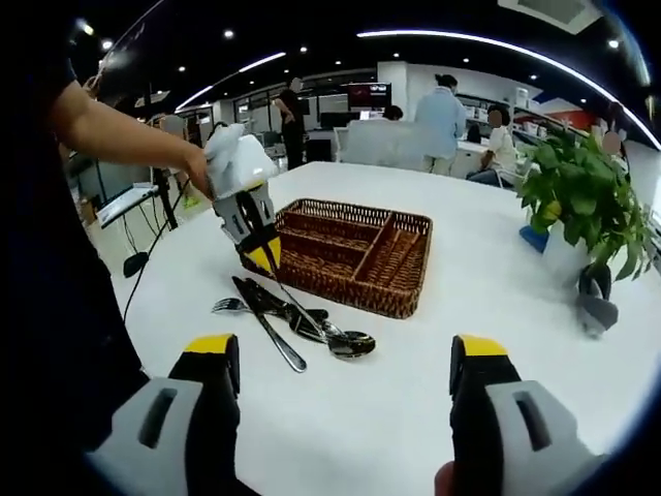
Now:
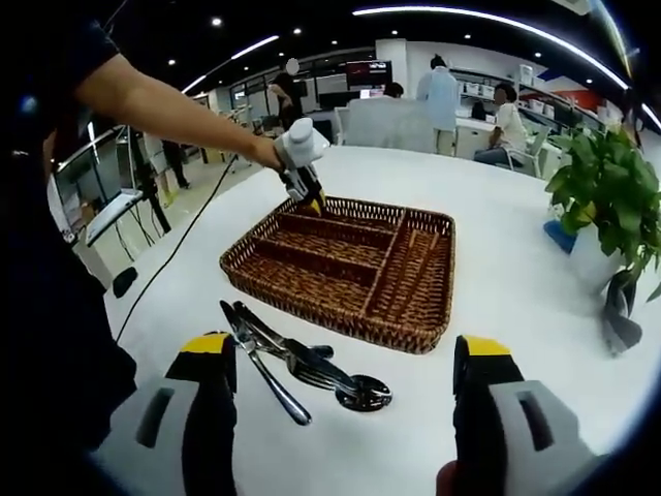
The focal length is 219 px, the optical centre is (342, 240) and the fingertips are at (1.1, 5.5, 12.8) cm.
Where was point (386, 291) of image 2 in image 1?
[373, 272]
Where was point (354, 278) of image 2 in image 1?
[348, 261]
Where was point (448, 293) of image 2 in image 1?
[423, 267]
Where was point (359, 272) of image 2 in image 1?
[352, 256]
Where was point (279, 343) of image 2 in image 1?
[283, 307]
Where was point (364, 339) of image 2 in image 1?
[353, 305]
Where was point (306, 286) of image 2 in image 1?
[307, 267]
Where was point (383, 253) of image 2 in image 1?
[371, 241]
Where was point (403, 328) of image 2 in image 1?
[384, 289]
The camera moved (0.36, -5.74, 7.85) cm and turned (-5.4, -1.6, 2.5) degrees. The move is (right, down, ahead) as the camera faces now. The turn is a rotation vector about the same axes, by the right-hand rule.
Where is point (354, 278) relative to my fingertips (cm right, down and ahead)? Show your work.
Same point in image 1: (348, 261)
Lens distortion: small
Without the rotation = (348, 261) rotated by (5.4, 1.6, -2.5) degrees = (355, 240)
Parallax in y = 240 - 278 = -38 px
Pixels from centre = 240 - 240 = 0 px
Depth = (focal length * move down - pixels from centre * move ahead) / parallax = (219 * (-5.74) - 0 * 7.85) / (-38) = (-1257.06 - 0) / (-38) = -1257.06 / (-38) = 33.1 cm
Right of the camera: about 2.0 cm
Down from the camera: about 5.8 cm
From the fingertips = (right, down, depth) - fingertips = (2.0, 5.8, 33.1) - (1.1, 5.5, 12.8) = (0.9, 0.3, 20.3) cm
If I closed now, would that point be between the fingertips? no
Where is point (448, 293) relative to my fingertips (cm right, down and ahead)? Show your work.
Same point in image 1: (423, 267)
Lens distortion: too large to triangulate
Estimated depth: about 24.1 cm
Right of the camera: about 13.1 cm
Down from the camera: about 6.6 cm
From the fingertips = (right, down, depth) - fingertips = (13.1, 6.6, 24.1) - (1.1, 5.5, 12.8) = (12.0, 1.1, 11.3) cm
If I closed now, would that point be between the fingertips? no
